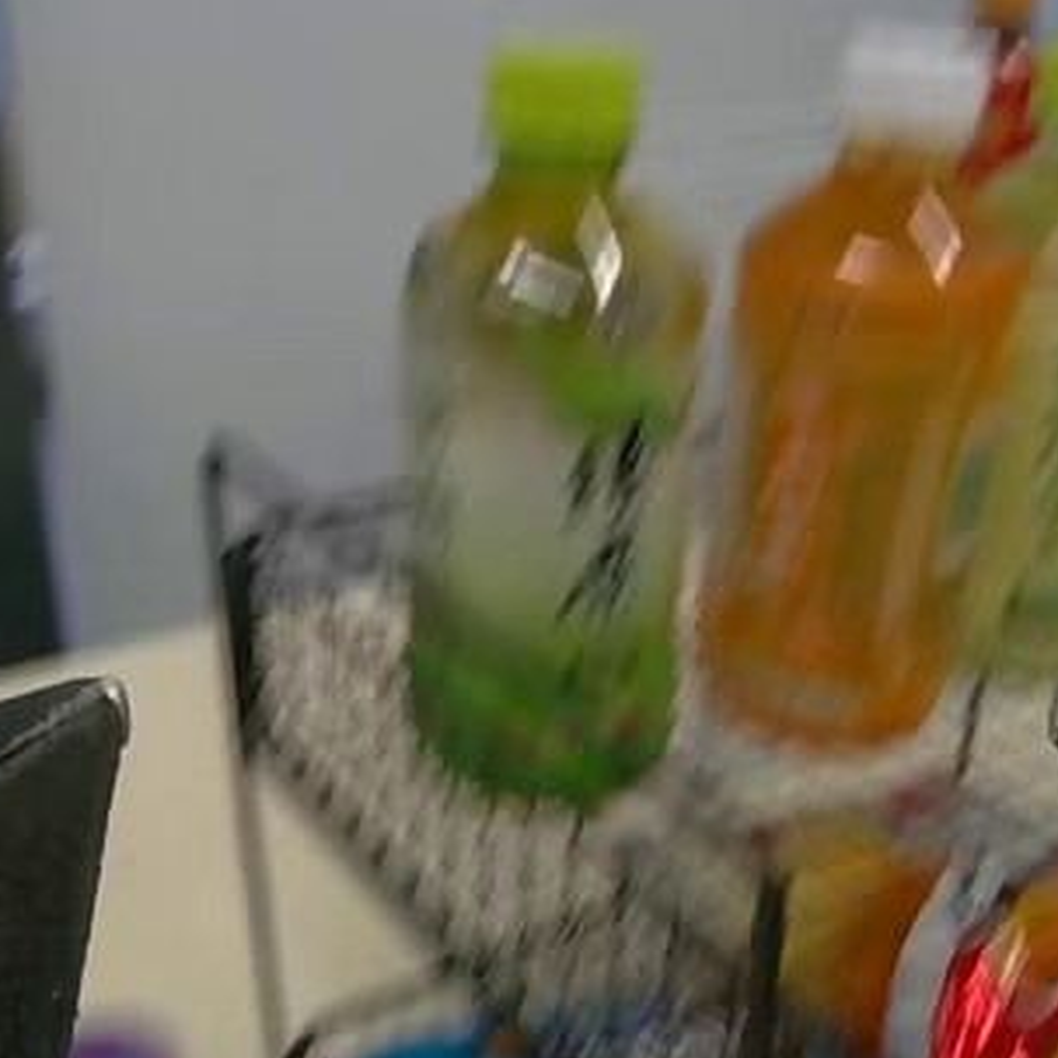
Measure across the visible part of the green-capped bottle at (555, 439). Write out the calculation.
True span: about 15.8 cm
Endpoints: (555, 47), (555, 794)
Span in the image = 794 - 47 = 747 px
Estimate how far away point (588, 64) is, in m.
0.271
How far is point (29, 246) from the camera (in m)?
0.747
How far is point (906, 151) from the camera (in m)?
0.284
